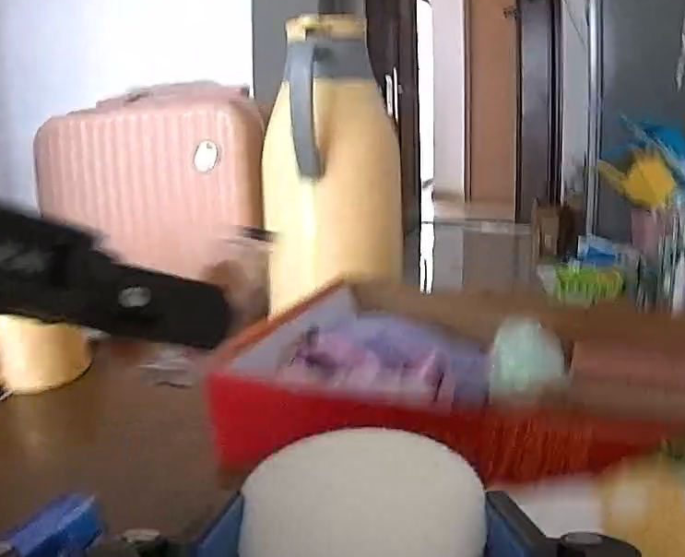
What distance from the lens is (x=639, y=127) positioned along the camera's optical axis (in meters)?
2.550

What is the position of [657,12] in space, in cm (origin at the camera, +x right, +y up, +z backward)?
(140.2, 123.6, -271.3)

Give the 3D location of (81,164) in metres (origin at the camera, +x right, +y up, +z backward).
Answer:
(-0.308, 0.139, -0.768)

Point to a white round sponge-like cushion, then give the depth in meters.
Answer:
(362, 547), 0.121 meters

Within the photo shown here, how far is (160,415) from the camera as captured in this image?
0.518 m

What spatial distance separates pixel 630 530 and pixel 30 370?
501 millimetres

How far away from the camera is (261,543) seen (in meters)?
0.125

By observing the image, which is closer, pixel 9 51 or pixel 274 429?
pixel 274 429

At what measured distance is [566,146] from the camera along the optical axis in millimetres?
4557

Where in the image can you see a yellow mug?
(21, 358)

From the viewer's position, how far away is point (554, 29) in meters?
4.421

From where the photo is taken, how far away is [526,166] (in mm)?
4737

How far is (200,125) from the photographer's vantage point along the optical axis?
2.346 feet

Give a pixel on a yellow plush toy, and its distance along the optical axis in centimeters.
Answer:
(648, 496), 28.8 centimeters

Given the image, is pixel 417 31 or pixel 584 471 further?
pixel 417 31

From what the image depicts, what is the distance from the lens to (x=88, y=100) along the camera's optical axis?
3.279 meters

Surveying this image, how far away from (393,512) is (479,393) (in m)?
0.377

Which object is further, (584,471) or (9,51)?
(9,51)

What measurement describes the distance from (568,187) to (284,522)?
4786 millimetres

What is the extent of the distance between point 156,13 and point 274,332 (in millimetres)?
2966
